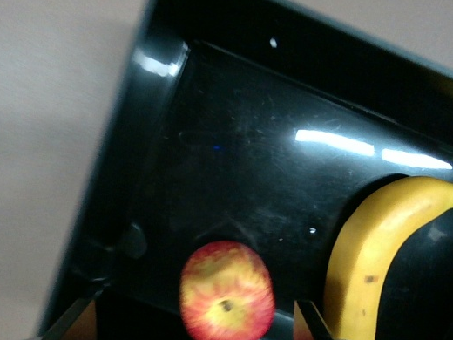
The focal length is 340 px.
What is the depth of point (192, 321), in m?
0.227
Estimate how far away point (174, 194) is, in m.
0.279
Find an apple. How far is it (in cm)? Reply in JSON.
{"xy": [226, 296], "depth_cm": 22.1}
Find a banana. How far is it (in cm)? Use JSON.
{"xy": [370, 248], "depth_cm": 24.3}
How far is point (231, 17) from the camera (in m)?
0.204
